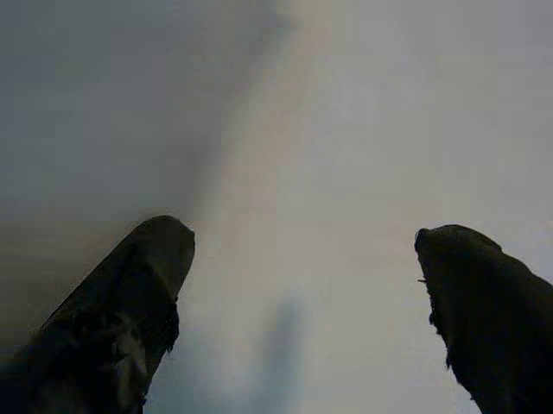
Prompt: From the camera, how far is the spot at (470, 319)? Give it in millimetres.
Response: It's 75mm away.

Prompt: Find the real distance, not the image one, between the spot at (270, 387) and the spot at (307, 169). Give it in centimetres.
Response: About 14.5cm, straight-line.

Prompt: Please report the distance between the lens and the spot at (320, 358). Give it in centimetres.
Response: Depth: 21.1cm.

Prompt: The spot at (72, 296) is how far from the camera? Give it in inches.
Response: The depth is 2.6in.

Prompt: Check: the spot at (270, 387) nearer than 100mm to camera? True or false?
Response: false

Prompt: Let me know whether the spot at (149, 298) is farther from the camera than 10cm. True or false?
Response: false

